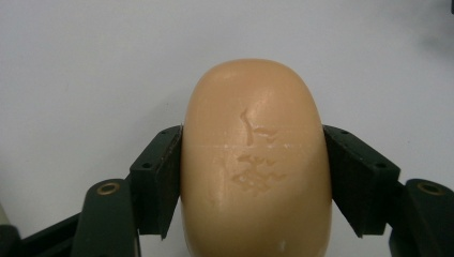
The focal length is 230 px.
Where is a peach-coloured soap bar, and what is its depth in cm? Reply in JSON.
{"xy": [256, 185], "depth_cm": 7.2}
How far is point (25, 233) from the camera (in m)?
0.136
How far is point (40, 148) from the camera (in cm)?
15.8
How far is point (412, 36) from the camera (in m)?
0.197
